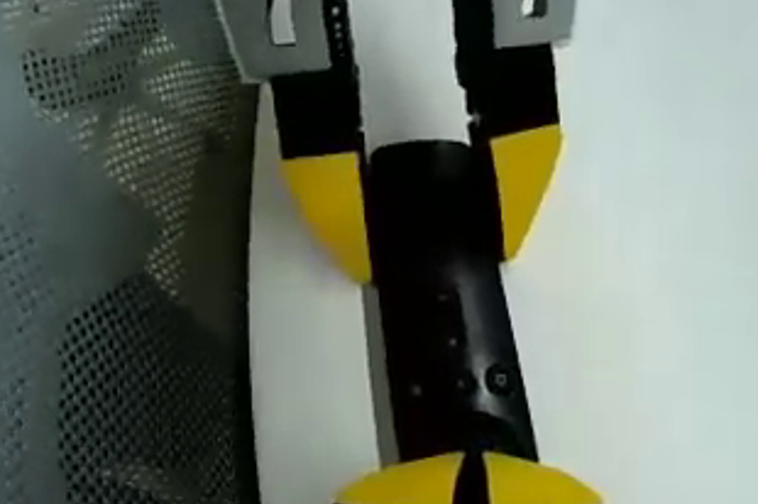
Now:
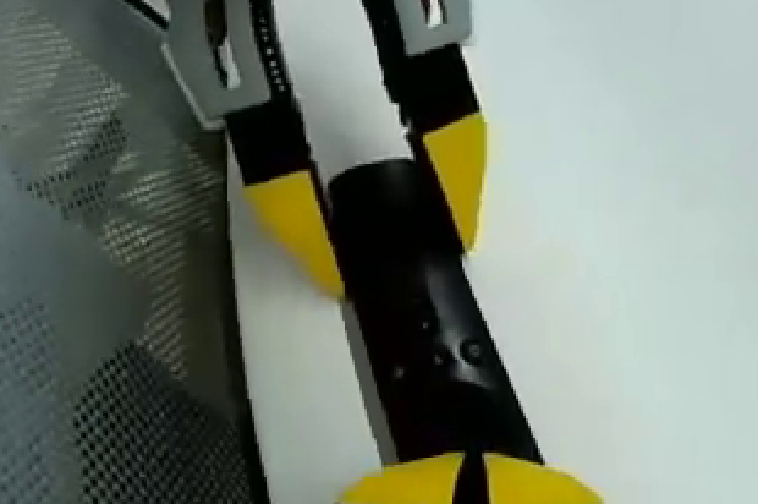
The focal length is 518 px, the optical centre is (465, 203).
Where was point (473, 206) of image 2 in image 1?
[526, 218]
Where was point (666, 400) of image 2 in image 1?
[669, 443]
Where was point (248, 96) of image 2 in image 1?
[301, 59]
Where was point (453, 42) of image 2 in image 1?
[547, 42]
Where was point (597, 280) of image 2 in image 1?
[628, 306]
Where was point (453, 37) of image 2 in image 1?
[548, 36]
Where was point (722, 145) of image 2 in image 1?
out of view
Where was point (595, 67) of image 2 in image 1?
[663, 70]
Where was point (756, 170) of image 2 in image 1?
out of view
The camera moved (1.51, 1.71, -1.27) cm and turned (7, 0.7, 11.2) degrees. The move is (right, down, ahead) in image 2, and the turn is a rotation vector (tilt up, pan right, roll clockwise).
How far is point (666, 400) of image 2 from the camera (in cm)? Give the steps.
Match in image 1: (669, 443)
Lens distortion: too large to triangulate
Estimated depth ≈ 14.9 cm
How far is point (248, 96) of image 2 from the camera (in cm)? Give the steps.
Match in image 1: (301, 59)
Lens distortion: too large to triangulate
Estimated depth ≈ 14.8 cm
